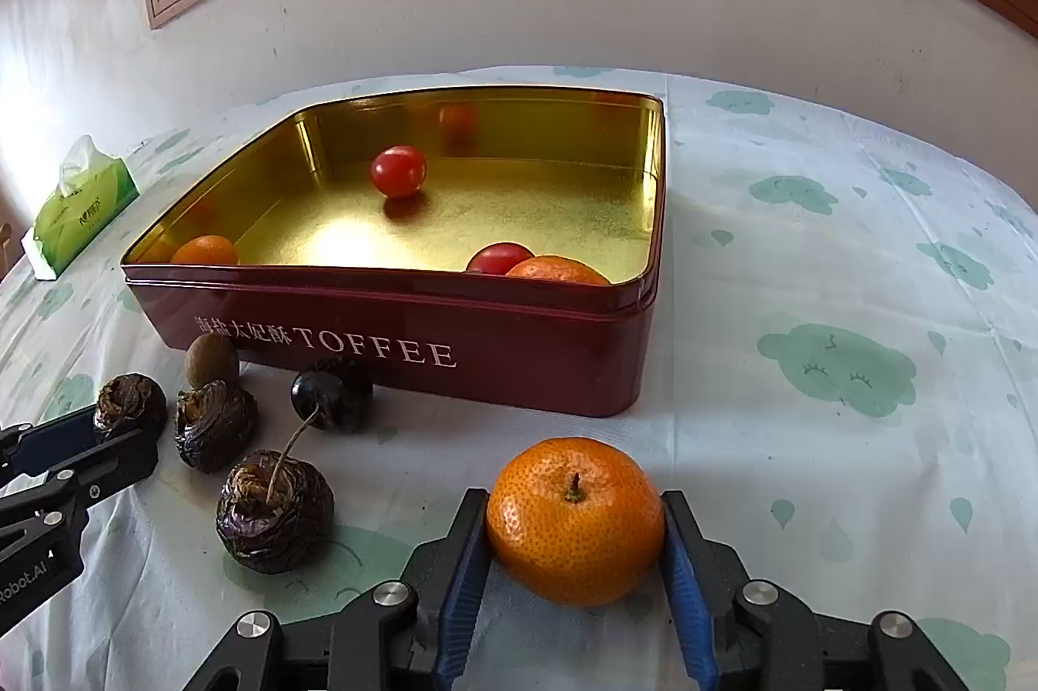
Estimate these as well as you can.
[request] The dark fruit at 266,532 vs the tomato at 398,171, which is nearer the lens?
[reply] The dark fruit
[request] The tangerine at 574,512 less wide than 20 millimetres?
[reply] No
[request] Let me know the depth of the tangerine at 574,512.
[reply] About 97 millimetres
